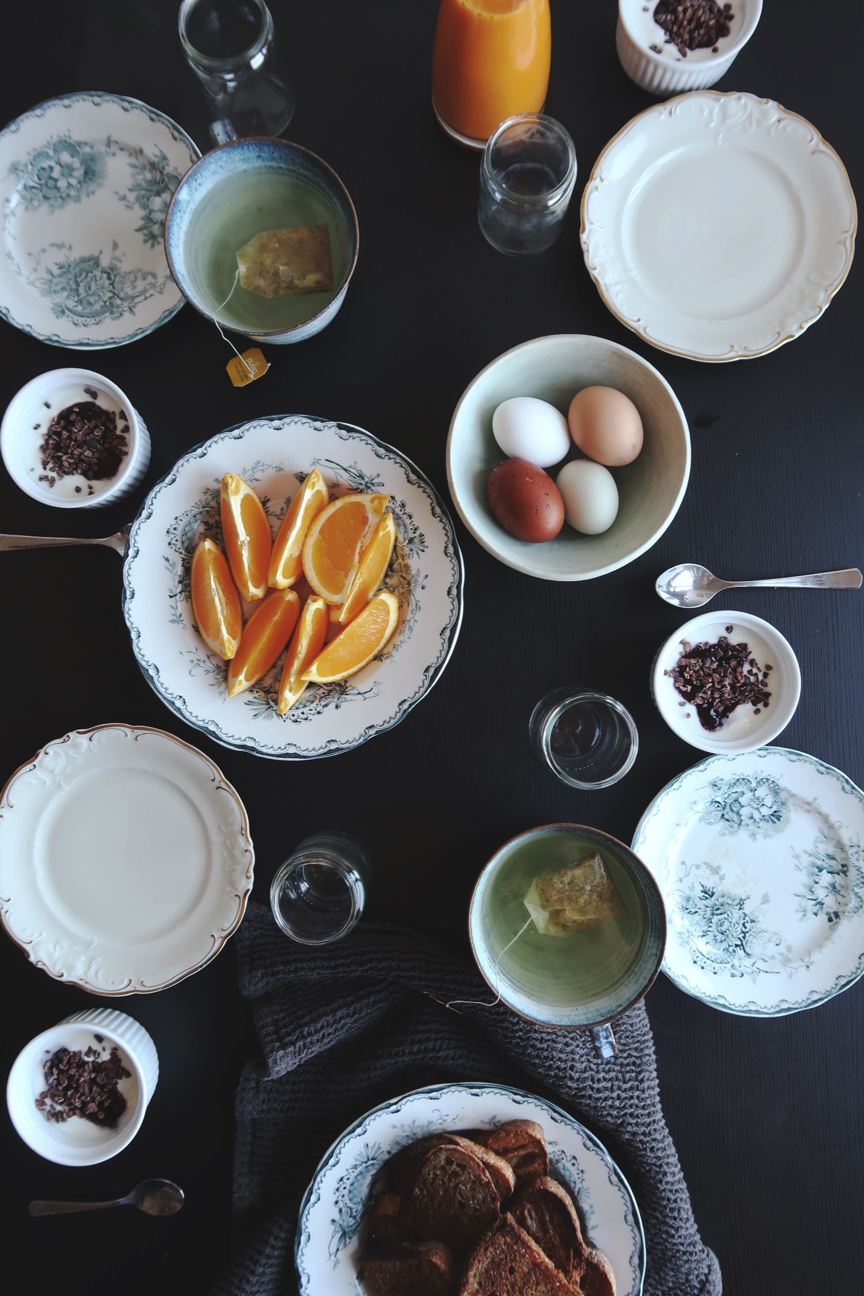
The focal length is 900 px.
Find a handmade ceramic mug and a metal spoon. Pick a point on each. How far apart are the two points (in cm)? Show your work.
Handmade ceramic mug: at (567, 947), depth ≈ 58.5 cm
Metal spoon: at (707, 583), depth ≈ 59.3 cm
Gap across the image ≈ 25.4 cm
Depth gap = 59.3 − 58.5 = 0.8 cm
Distance = √(gap across the image² + depth gap²) = √(25.4² + 0.8²) = 25.4 cm
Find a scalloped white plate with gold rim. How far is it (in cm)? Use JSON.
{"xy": [719, 226], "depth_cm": 58.8}
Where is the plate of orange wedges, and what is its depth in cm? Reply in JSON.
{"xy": [292, 586], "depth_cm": 58.4}
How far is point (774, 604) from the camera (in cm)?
60.2
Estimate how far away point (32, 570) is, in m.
0.610
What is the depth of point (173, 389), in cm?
60.3
